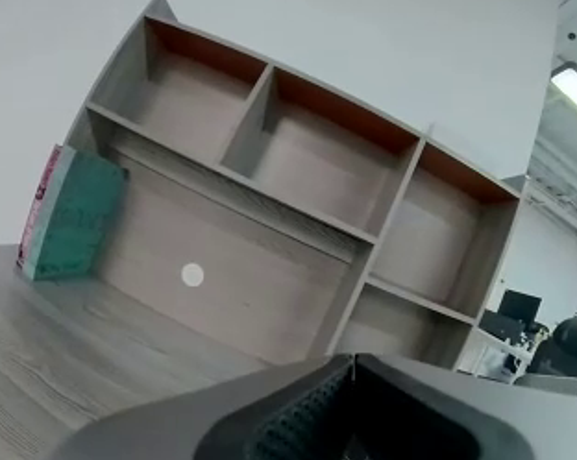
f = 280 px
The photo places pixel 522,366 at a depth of 200.7 cm.
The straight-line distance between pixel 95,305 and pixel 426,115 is 80.9 cm.
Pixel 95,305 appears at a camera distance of 50.0 cm.
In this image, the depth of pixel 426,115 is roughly 57.1 cm.
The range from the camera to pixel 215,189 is 58.4 cm.
